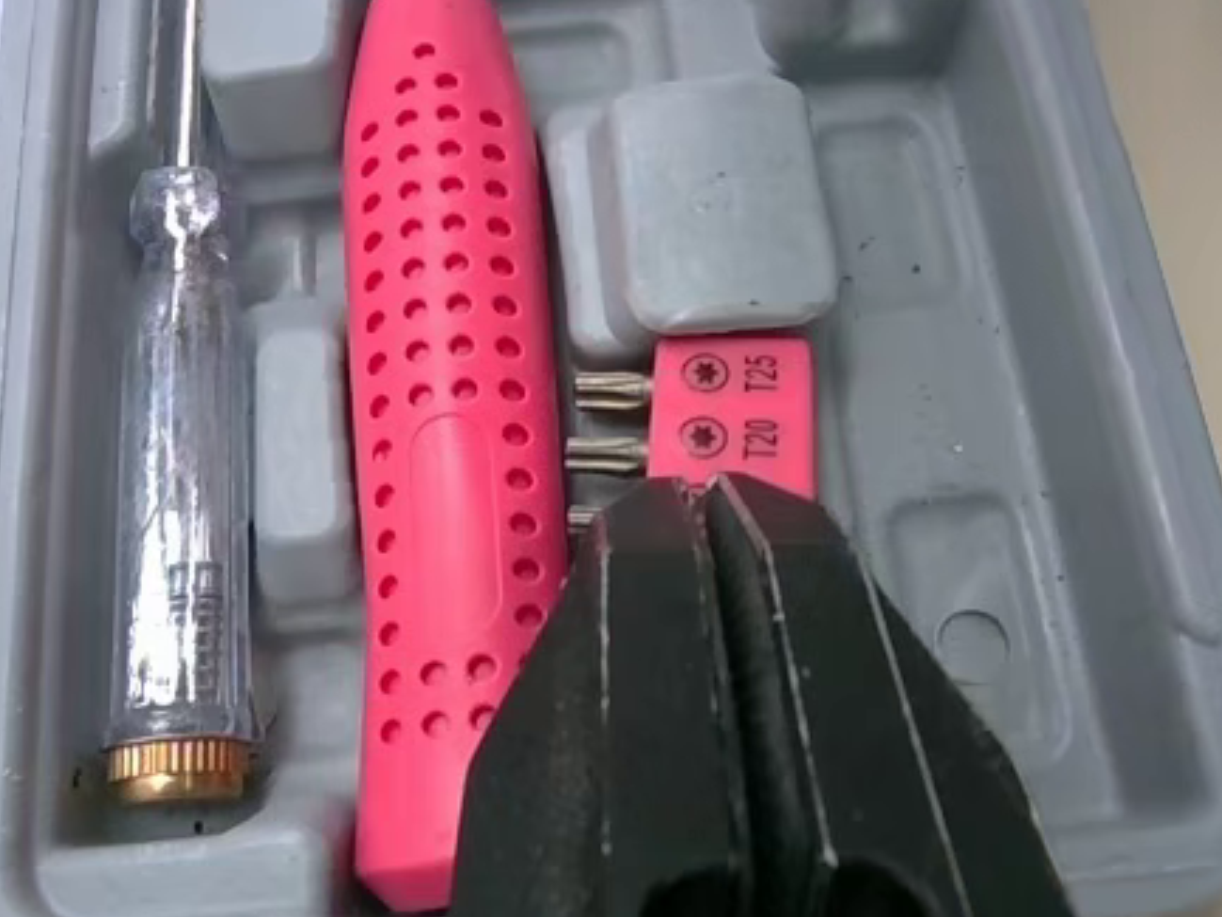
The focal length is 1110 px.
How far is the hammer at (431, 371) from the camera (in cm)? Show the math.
Actual span ≈ 2.2 cm
Edge pixels: (351, 373), (560, 369)
Apparent span = √((560 - 351)² + (373 - 369)²) = 209 px
Depth = focal length · actual span / apparent span = 1110 · 2.2 / 209 = 11.7 cm
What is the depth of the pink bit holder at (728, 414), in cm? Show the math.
Actual span ≈ 1.7 cm
Edge pixels: (650, 414), (814, 414)
Apparent span = 814 - 650 = 164 px
Depth = focal length · actual span / apparent span = 1110 · 1.7 / 164 = 11.5 cm
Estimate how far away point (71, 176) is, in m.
0.118
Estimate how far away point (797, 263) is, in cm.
11.7
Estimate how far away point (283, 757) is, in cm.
11.5
